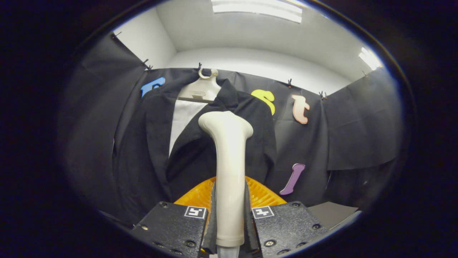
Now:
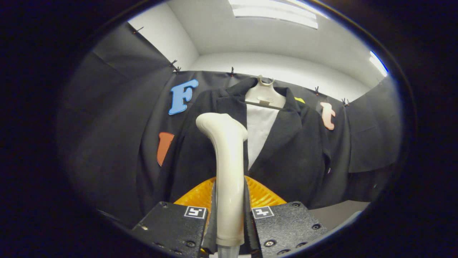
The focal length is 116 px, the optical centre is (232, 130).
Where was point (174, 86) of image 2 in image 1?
[144, 84]
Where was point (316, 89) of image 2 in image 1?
[289, 82]
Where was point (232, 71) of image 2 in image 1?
[199, 66]
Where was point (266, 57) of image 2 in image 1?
[242, 52]
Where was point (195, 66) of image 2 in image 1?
[170, 64]
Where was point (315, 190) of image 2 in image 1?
hidden
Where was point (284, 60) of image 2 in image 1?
[260, 55]
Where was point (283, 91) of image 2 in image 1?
[222, 84]
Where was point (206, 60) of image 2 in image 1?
[182, 56]
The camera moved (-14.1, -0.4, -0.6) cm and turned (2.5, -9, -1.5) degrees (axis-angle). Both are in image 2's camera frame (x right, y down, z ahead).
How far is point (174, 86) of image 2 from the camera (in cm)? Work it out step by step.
Match in image 1: (144, 84)
Lens distortion: too large to triangulate
Depth ≈ 89.0 cm
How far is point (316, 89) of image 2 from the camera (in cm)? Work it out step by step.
Match in image 1: (289, 82)
Lens distortion: too large to triangulate
Depth ≈ 83.2 cm
